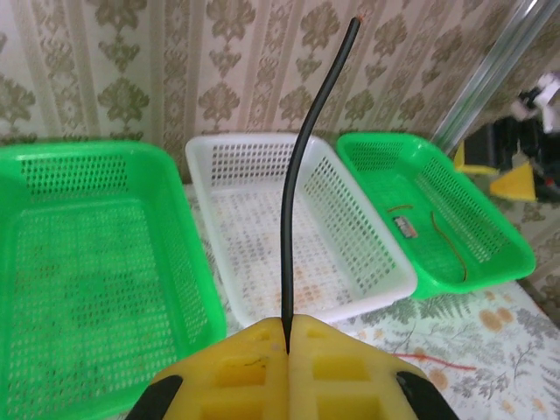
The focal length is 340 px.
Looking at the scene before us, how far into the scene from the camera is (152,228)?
20.94 inches

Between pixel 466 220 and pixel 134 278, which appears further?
pixel 466 220

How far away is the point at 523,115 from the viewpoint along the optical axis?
1.409ft

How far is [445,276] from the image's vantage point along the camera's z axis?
62.8 centimetres

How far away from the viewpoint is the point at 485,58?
70.0 centimetres

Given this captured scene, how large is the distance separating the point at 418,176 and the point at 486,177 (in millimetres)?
146

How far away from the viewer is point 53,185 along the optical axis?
1.644 feet

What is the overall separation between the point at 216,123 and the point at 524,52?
0.618m

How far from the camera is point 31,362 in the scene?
14.80 inches

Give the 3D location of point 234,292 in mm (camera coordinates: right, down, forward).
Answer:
(-54, 93, 385)

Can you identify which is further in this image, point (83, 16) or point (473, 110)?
point (473, 110)

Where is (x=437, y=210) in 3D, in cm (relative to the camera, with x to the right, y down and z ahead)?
(34.0, 0.0, 74.6)

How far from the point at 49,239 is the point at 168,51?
0.313 m

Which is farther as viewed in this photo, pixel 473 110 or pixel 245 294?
pixel 473 110

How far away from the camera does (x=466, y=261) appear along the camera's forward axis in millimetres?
666

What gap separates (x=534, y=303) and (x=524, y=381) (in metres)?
0.183

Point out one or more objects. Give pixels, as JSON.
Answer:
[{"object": "black cable", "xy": [295, 157]}]

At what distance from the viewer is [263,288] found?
51.2 cm
